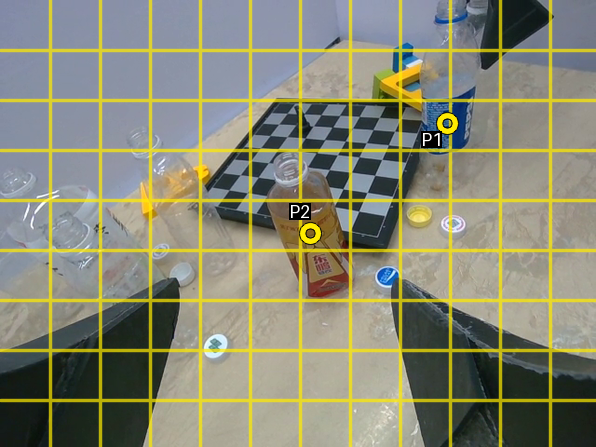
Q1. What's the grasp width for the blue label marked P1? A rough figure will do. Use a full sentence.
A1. The real width of the blue label marked P1 is roughly 56 mm.

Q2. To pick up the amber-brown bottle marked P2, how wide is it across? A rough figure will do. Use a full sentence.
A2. The estimated width of the amber-brown bottle marked P2 is 60 mm.

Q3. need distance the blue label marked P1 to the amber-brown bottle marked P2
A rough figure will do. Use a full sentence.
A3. The distance from the blue label marked P1 to the amber-brown bottle marked P2 is 219 mm.

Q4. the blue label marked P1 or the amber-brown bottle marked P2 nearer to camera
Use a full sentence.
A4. For the blue label marked P1 versus the amber-brown bottle marked P2, closer to the camera is the amber-brown bottle.

